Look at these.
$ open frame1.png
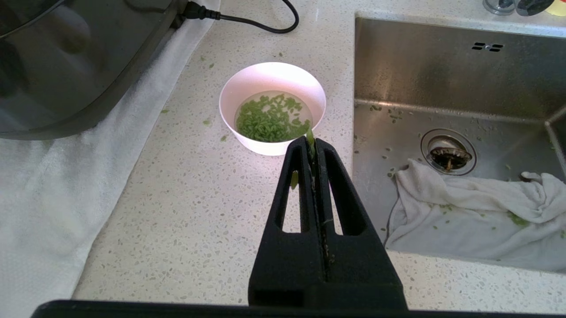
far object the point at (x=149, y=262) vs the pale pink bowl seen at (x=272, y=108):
The pale pink bowl seen at (x=272, y=108)
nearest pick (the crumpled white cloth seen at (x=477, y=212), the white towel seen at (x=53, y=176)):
The white towel
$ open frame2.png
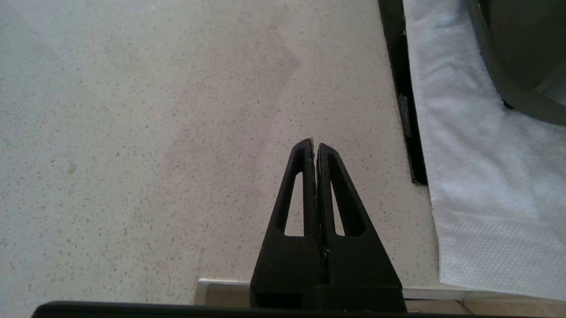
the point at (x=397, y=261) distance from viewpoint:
26.6 centimeters
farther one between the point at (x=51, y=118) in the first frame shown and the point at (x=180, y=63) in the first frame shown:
The point at (x=180, y=63) in the first frame shown
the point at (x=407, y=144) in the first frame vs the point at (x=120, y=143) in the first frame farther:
The point at (x=407, y=144) in the first frame
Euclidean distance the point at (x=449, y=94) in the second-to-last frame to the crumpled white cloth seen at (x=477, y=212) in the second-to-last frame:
25.1 centimeters
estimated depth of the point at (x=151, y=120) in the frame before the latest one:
36.1 centimeters
